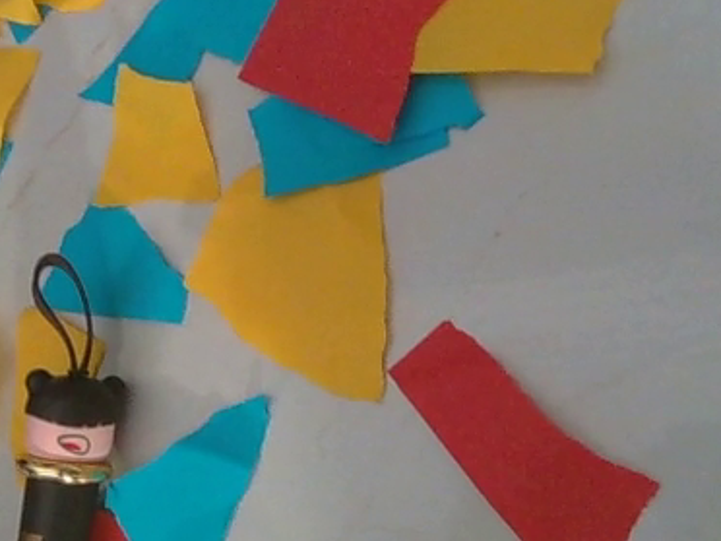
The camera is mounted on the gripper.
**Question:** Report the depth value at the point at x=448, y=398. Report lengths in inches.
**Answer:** Roughly 7.9 inches

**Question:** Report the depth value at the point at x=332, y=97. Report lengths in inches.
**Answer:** Roughly 9.0 inches

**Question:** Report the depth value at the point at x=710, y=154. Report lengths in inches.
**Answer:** Roughly 7.6 inches

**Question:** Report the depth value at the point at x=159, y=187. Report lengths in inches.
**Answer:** Roughly 10.0 inches

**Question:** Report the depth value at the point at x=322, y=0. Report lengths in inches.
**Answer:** Roughly 9.5 inches

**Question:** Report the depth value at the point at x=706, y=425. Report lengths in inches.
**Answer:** Roughly 7.0 inches

